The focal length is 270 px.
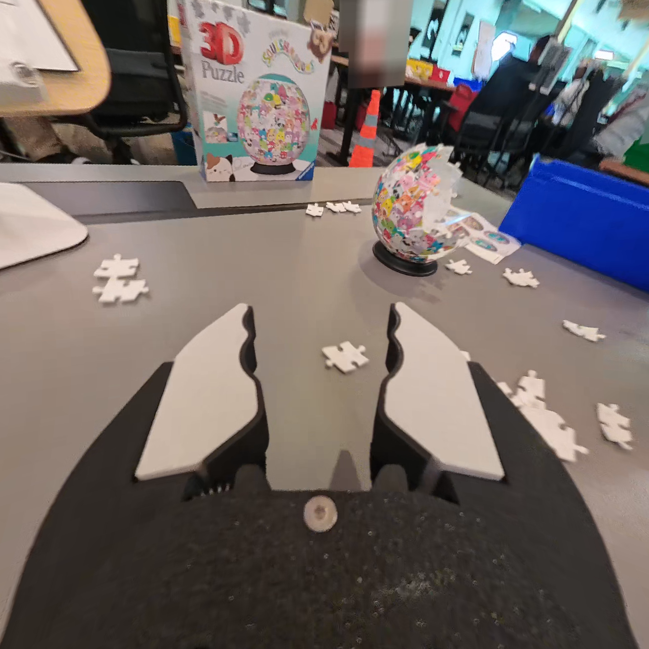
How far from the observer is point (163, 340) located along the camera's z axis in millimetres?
212

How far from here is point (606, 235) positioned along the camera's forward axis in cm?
42.1

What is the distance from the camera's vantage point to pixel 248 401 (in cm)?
7.5

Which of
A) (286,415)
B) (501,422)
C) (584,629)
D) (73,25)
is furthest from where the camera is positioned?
(73,25)

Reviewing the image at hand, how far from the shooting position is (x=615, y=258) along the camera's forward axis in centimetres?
43.0

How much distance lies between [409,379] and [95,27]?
5.626 feet

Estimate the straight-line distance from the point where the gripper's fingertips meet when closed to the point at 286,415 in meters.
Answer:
0.09

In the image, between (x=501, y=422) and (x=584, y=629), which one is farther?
(x=501, y=422)

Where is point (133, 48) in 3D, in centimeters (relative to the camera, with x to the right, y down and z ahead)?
(-79.4, -114.9, 113.3)

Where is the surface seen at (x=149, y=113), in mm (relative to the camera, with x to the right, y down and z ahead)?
(-842, -1016, 1313)

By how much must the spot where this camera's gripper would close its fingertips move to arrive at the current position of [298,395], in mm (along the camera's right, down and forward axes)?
(-18, 61, 56)

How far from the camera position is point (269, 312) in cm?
25.4

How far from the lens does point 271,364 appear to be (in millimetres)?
214

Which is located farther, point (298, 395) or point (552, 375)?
point (552, 375)

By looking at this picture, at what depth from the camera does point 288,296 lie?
274mm

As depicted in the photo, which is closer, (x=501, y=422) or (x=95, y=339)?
(x=501, y=422)

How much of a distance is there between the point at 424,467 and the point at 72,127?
10.776ft

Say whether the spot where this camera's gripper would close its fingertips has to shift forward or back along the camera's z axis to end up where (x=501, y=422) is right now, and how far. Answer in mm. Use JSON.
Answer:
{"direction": "back", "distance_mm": 73}

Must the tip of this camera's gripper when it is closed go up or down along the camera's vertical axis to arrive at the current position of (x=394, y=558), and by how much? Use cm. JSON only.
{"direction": "down", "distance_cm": 4.7}

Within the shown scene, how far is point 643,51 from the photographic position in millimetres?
4491

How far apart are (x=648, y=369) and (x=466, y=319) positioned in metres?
0.20

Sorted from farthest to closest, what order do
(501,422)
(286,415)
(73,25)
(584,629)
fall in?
(73,25) > (286,415) > (501,422) > (584,629)

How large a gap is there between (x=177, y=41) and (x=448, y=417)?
8.077ft

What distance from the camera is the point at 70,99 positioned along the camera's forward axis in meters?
0.21

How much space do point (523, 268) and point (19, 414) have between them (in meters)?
0.56

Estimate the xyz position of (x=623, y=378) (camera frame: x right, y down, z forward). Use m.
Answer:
(0.304, 0.055, 0.277)

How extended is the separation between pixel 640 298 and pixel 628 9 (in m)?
8.05
